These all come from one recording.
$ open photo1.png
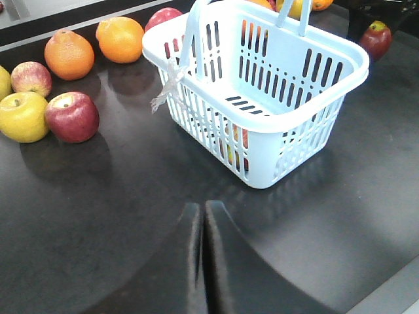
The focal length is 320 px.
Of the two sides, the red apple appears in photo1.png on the left.
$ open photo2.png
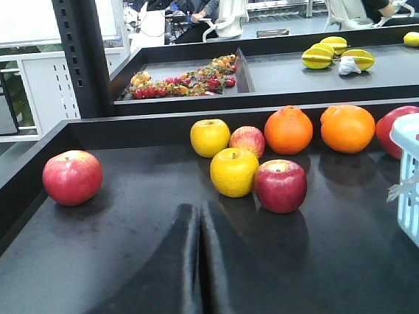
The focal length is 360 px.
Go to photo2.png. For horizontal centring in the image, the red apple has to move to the left.
